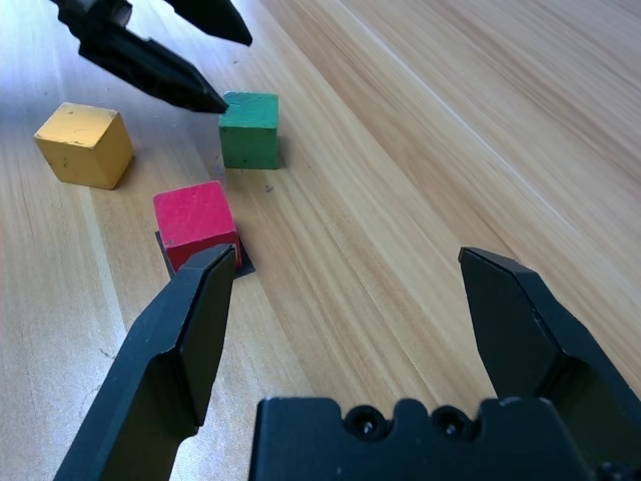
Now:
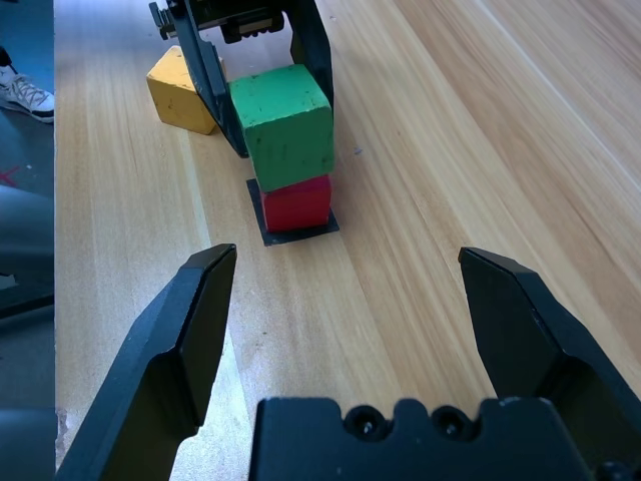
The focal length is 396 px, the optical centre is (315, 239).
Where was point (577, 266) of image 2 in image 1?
hidden
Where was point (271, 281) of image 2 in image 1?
hidden
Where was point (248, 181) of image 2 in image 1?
[156, 233]
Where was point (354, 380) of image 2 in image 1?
hidden
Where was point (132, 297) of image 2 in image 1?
[29, 376]
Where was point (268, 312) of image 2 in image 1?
hidden
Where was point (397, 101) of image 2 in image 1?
[304, 136]
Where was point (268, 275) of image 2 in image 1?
hidden
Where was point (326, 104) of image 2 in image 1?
moved
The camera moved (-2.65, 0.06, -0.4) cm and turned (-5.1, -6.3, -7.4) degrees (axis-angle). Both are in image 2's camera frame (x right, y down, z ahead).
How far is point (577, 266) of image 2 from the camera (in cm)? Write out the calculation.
In image 1: hidden, so can't triangulate
Estimated depth: about 25.1 cm
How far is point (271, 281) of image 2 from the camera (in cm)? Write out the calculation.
In image 1: hidden, so can't triangulate
Estimated depth: about 23.6 cm
